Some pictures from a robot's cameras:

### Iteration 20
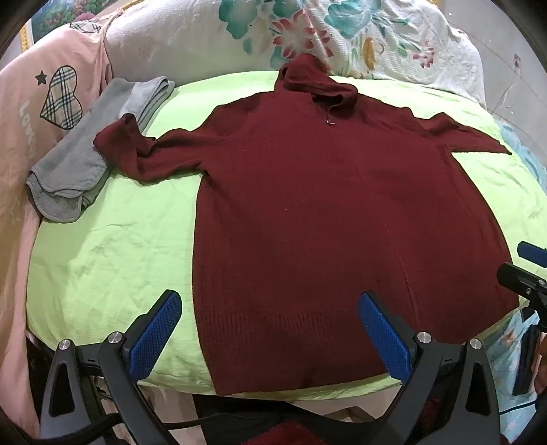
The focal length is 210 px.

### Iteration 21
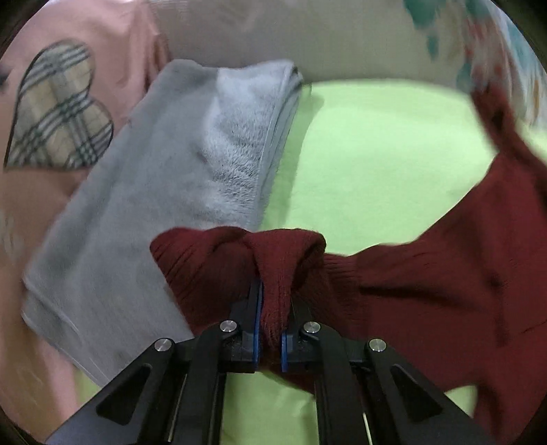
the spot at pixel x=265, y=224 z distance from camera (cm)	21.4
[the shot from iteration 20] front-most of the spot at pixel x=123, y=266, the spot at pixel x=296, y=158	spot at pixel x=123, y=266
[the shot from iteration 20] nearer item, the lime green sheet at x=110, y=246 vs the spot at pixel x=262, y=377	spot at pixel x=262, y=377

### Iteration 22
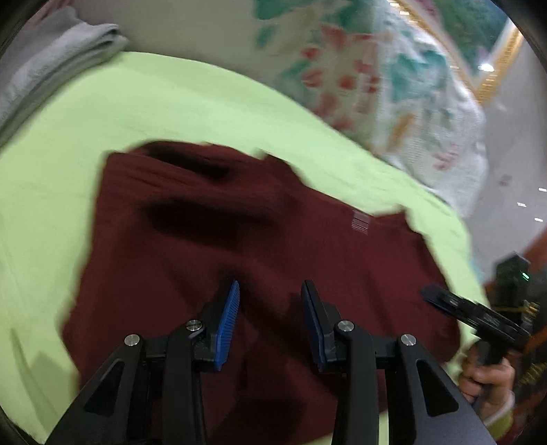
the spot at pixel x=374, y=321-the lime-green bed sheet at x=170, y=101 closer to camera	spot at pixel x=374, y=321

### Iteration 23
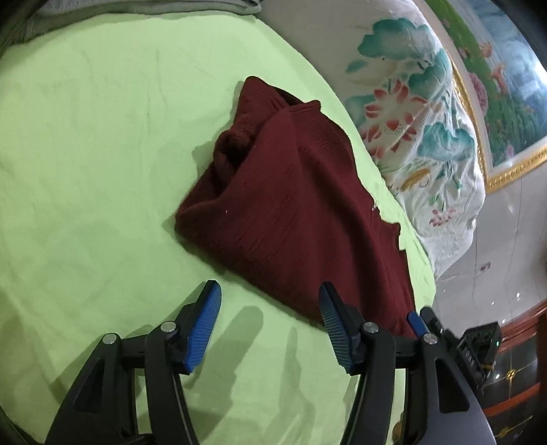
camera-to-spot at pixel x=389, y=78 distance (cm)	36.1
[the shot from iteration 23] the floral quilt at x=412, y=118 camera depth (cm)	41.1
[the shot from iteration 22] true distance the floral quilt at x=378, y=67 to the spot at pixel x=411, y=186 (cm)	32.1
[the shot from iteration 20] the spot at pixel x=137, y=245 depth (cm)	25.0
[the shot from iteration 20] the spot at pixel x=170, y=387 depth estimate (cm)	16.8
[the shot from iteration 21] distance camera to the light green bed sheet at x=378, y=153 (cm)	21.4
